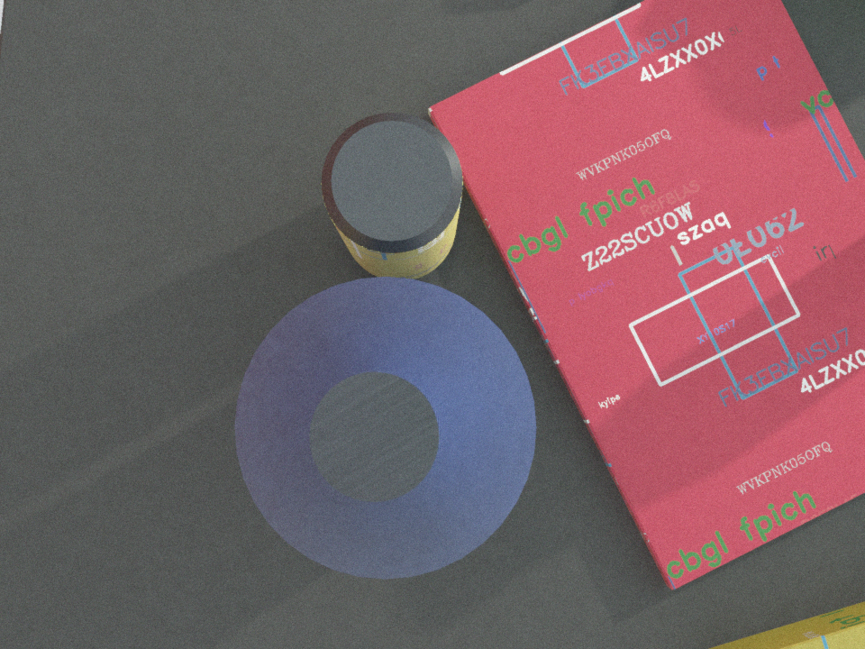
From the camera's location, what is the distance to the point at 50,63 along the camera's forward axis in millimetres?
616

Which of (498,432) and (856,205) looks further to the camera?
(856,205)

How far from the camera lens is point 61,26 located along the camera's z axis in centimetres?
61.7

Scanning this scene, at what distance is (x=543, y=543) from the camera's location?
0.606m

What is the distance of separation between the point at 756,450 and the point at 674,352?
0.058 meters

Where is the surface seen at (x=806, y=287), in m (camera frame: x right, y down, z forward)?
(0.174, -0.017, 0.599)

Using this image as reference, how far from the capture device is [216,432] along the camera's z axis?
60.8cm

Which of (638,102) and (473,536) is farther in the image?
(638,102)

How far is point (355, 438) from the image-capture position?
0.298 m

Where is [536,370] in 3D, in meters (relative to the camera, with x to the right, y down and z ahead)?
(0.049, 0.022, 0.610)

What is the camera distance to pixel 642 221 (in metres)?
0.600

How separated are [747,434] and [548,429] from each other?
92 mm

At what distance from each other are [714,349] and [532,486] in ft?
0.348

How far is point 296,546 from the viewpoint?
1.222 feet

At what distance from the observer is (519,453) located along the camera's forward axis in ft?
1.203

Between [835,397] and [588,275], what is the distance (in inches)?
5.00

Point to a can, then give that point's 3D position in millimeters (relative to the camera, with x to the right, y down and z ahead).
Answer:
[394,194], at (-14, -48, 479)
